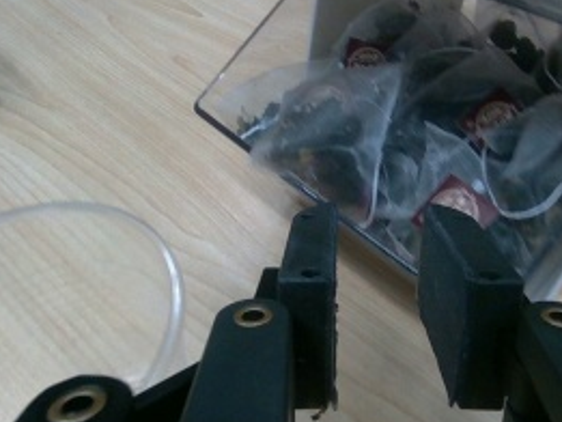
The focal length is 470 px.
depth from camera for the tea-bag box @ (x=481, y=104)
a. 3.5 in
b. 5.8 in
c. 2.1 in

b

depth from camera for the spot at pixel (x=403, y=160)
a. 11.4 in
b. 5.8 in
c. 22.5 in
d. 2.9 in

b

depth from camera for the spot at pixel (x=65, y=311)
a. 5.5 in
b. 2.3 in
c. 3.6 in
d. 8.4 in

d

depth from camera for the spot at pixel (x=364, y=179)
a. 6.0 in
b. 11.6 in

a

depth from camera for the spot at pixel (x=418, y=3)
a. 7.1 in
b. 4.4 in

a

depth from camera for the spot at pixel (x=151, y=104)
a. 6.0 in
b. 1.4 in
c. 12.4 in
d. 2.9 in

c

